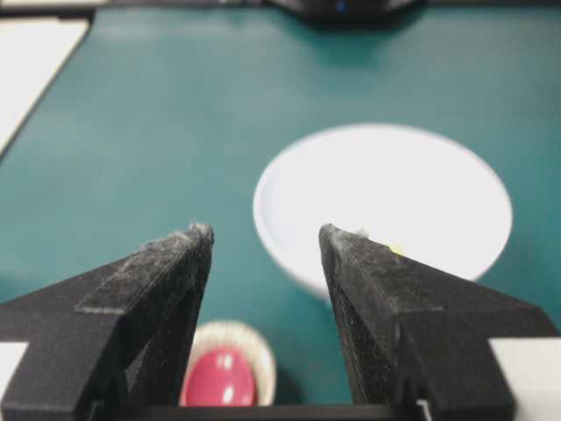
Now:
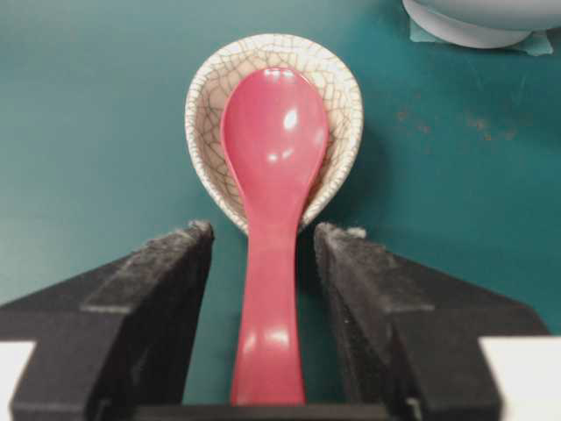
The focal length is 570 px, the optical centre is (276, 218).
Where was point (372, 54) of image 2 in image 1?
[297, 318]
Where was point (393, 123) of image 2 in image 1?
[308, 375]
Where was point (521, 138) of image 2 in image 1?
hidden
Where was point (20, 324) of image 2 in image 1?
on the gripper
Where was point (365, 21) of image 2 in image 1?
[295, 289]
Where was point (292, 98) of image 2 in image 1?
[231, 371]
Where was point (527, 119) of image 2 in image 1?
hidden
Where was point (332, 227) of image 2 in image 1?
on the gripper
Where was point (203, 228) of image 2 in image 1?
on the gripper
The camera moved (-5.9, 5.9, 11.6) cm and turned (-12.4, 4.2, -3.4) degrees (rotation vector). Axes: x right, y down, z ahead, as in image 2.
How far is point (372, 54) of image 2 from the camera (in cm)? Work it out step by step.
Match in image 1: (297, 318)
Lens distortion: small
With the camera's turn undone = (297, 318) rotated by (12.4, -4.2, 3.4) degrees = (253, 193)
Shift in y = 193 - 54 = 139 px
Pixels from centre = 193 - 218 = -25 px
Depth = (focal length * move down - pixels from centre * move ahead) / shift = (570 * 5.9 - (-25) * 11.6) / 139 = (3363 - (-290)) / 139 = 3653 / 139 = 26.3 cm
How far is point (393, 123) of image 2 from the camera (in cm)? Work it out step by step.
Match in image 1: (308, 375)
Lens distortion: small
With the camera's turn undone = (308, 375) rotated by (12.4, -4.2, 3.4) degrees = (260, 248)
Shift in x = 260 - 393 = -133 px
Pixels from centre = 260 - 276 = -16 px
Depth = (focal length * move right - pixels from centre * move ahead) / shift = (570 * (-5.9) - (-16) * 11.6) / (-133) = (-3363 - (-185.6)) / (-133) = -3177.4 / (-133) = 23.9 cm
